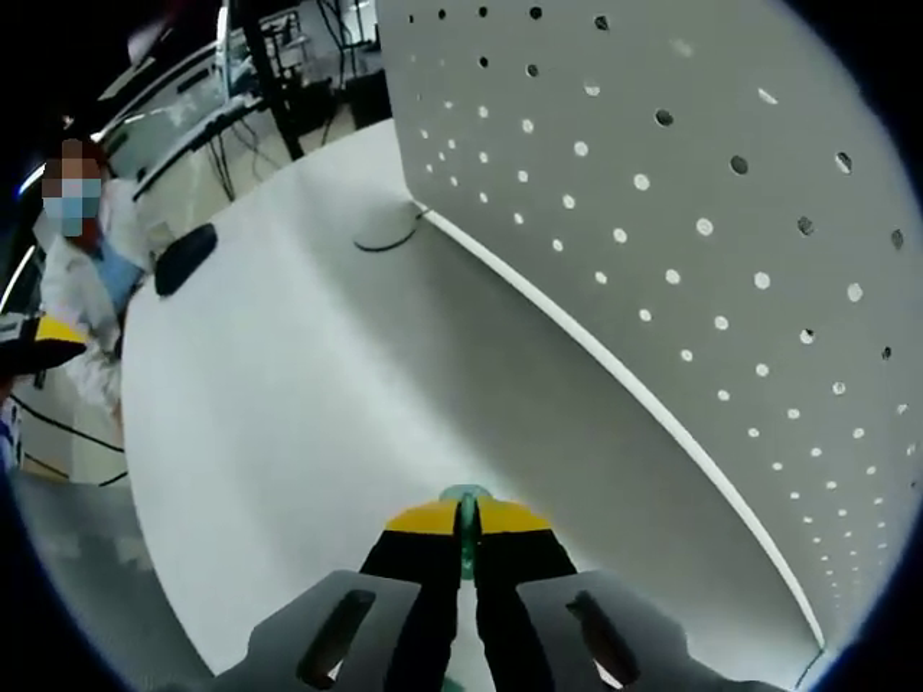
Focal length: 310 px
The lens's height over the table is 0.148 m.
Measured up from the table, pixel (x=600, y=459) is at 0.000 m.
